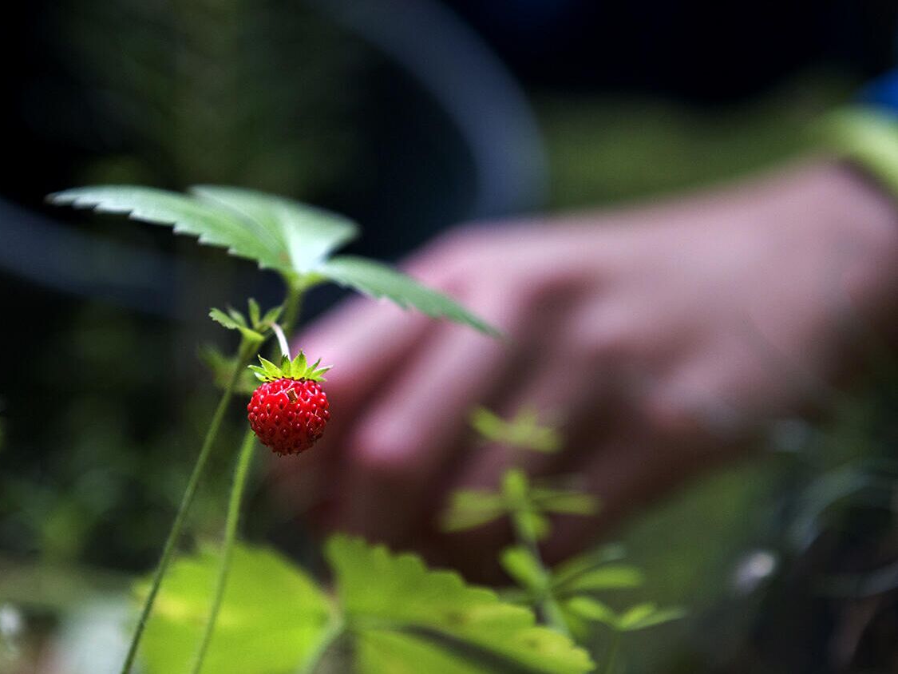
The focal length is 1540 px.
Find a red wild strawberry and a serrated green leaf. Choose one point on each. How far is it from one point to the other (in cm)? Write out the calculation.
Red wild strawberry: pixel (289, 405), depth: about 23.0 cm
Serrated green leaf: pixel (184, 220), depth: about 25.9 cm
Offset across the image: about 3.5 cm
Depth offset = 25.9 - 23.0 = 2.9 cm
Distance = sqrt(offset across the image^2 + depth offset^2) = sqrt(3.5^2 + 2.9^2) = 4.5 cm
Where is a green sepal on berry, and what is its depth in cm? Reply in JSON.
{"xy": [289, 370], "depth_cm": 23.1}
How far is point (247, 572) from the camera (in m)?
0.293
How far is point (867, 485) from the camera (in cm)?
34.6
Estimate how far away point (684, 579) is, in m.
0.366
